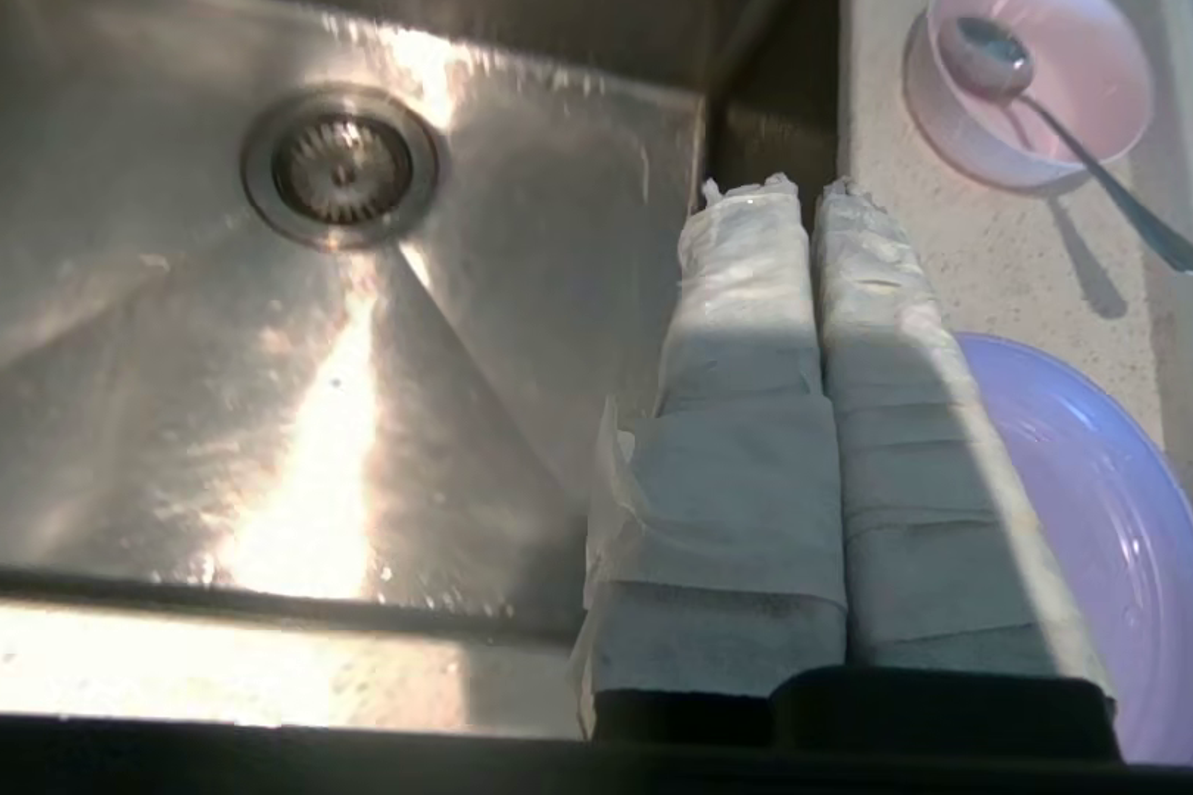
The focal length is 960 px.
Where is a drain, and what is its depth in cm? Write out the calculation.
Location: (342, 156)
Edges: (248, 195), (432, 142)
Size in pixels = sqrt((432 - 248)^2 + (195 - 142)^2) = 191 px
Physical size ≈ 12.2 cm
Depth = focal length * physical size / size in pixels = 960 * 12.2 / 191 = 61.3 cm
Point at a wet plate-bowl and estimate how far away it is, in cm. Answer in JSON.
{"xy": [1100, 488], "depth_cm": 40.1}
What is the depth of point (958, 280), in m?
0.458
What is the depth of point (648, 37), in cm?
67.8
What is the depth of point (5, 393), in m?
0.525
